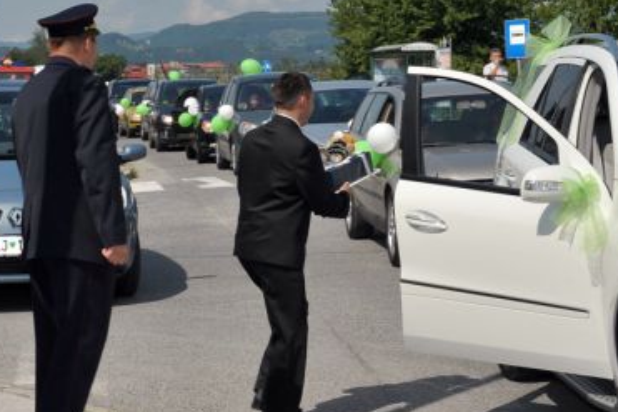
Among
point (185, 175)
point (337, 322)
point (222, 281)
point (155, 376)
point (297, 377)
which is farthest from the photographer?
point (185, 175)

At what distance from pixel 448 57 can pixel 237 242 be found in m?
28.6

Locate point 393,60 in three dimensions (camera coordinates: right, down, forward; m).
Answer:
(2.06, -3.52, 40.68)

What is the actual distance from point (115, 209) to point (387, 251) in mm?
9732

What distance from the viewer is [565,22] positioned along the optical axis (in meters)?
9.46

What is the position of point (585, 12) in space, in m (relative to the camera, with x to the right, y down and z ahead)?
(4.41, -3.08, 26.64)

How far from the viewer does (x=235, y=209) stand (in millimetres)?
22563

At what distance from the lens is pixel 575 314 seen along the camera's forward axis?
7120 mm

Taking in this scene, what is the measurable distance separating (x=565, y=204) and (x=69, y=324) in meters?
2.15

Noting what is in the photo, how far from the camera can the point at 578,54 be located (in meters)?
8.44

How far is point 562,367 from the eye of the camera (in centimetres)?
723

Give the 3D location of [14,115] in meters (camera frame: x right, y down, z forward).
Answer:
(-1.22, -0.37, 6.96)

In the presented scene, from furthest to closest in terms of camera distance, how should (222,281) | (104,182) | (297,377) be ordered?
(222,281), (297,377), (104,182)

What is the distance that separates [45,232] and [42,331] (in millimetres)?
461

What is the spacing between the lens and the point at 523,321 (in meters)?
7.28

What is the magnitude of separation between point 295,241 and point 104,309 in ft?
4.52

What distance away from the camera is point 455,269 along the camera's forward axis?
24.5 ft

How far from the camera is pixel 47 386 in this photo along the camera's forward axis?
6.99 metres

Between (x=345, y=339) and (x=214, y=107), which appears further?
(x=214, y=107)

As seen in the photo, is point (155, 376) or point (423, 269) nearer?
point (423, 269)

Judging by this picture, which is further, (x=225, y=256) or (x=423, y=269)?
(x=225, y=256)

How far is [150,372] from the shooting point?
10.1m

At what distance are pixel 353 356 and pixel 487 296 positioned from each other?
3.25m
